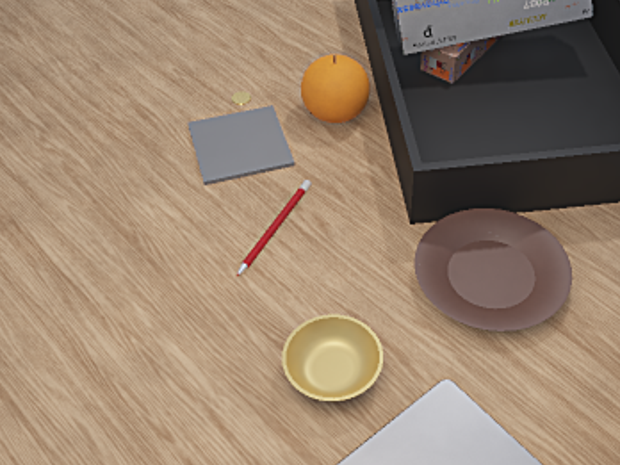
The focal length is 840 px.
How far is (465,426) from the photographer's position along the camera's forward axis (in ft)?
2.22

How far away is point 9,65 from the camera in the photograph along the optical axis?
1.03m

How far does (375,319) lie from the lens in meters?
0.76

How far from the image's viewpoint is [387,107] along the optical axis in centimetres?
90.4

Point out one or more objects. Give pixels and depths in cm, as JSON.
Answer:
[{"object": "tile", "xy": [239, 145], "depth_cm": 91.4}, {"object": "bowl", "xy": [332, 357], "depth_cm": 73.3}, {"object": "plate", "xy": [492, 269], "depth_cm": 78.9}]

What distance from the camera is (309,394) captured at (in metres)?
0.69

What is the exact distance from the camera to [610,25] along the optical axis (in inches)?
38.85

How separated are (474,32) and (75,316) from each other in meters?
0.53

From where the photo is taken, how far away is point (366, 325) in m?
0.73

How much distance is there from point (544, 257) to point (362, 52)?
376 millimetres

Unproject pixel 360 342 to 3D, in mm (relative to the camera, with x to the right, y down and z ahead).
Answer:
(45, 96, 734)

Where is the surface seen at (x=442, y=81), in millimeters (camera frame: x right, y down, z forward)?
(157, -179, 979)

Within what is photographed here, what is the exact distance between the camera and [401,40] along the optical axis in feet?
3.08
